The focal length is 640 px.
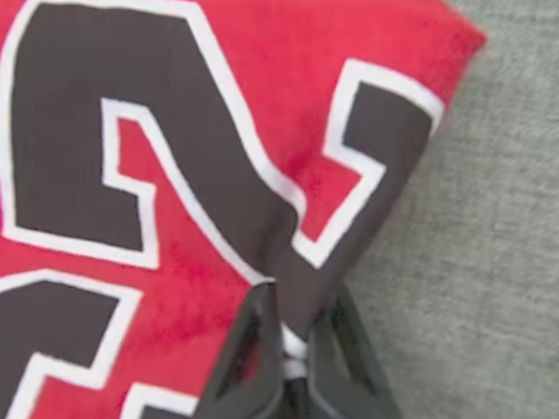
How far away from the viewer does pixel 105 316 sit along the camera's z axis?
0.336ft

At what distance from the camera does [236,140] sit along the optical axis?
0.091 m

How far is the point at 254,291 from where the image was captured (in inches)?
3.69

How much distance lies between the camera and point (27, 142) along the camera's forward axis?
0.107 m

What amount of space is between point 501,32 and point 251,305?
0.067m

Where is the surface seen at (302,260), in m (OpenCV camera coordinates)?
(0.003, 0.007, 0.089)

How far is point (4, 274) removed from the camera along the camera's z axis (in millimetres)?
110

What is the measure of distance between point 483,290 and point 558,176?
2.2 centimetres

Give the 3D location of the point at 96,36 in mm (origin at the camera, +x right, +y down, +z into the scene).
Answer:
(-28, -27, 100)

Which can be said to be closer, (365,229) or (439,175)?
(365,229)

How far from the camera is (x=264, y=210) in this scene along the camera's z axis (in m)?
0.092

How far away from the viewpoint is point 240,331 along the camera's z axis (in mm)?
87

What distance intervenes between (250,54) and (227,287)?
35 mm

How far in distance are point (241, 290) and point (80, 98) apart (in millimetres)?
40

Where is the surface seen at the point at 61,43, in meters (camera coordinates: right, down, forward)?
(-0.034, -0.026, 0.102)

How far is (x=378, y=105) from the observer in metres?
0.086

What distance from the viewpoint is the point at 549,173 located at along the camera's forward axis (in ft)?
0.340

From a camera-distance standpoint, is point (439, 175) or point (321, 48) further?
point (439, 175)

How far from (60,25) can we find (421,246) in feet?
0.224
